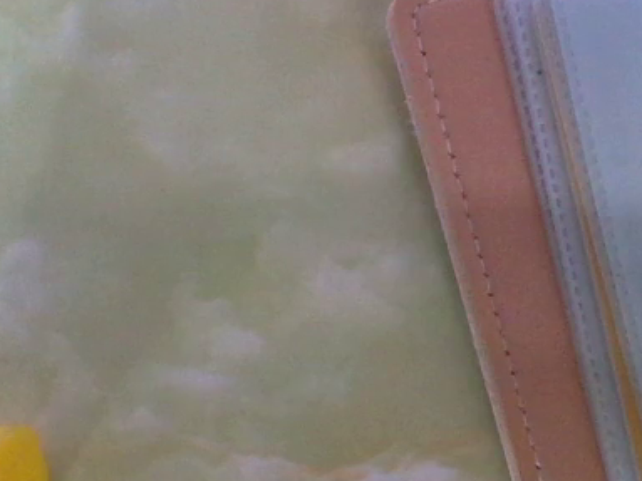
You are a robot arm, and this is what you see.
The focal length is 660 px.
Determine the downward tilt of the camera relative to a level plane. roughly 90°
